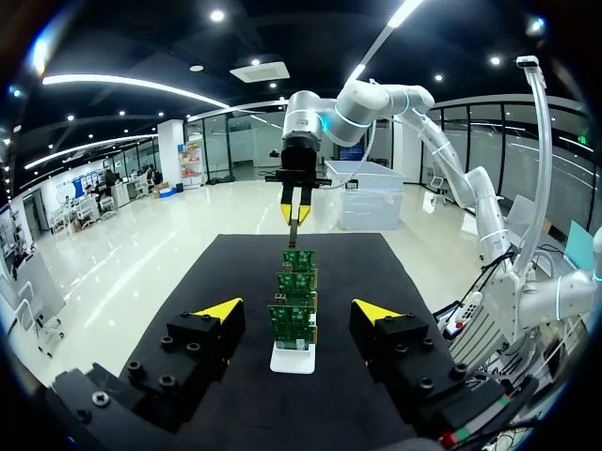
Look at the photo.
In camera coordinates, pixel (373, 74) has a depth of 283 cm.
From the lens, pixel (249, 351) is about 32 cm away.
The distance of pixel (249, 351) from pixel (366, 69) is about 418 cm.
